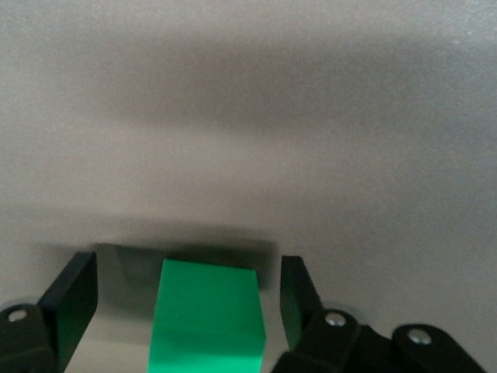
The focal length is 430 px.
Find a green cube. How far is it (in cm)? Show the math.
Pixel: (206, 323)
Edge pixels: (152, 323), (265, 337)
Size in pixels = sqrt((265 - 152)**2 + (337 - 323)**2) = 114 px
Actual size ~ 3.3 cm
Depth = focal length * actual size / size in pixels = 430 * 3.3 / 114 = 12.4 cm
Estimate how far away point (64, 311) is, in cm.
12.4
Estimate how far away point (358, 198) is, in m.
0.14
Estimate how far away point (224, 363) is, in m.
0.12
